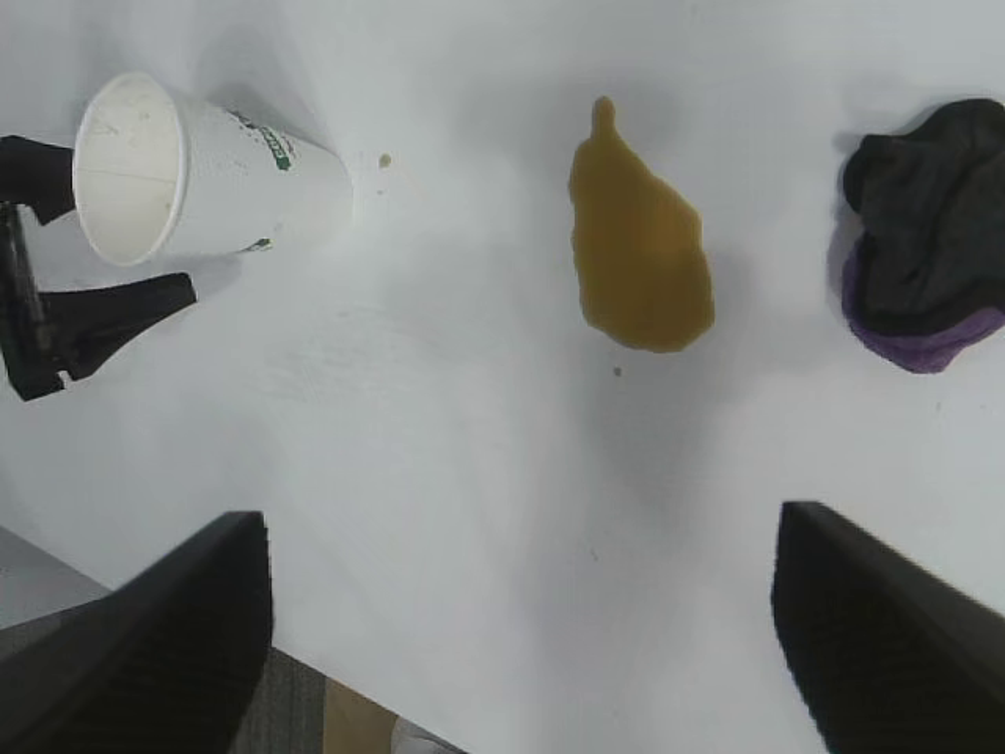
Could you estimate how far the stain seen at (x=636, y=234) is from the camera (centimetres)?
35.0 cm

The stain seen at (x=636, y=234) width (centimetres)?
5.9 cm

How long is the stain seen at (x=636, y=234), measured along its longest visible side (centimetres)?
9.3 cm

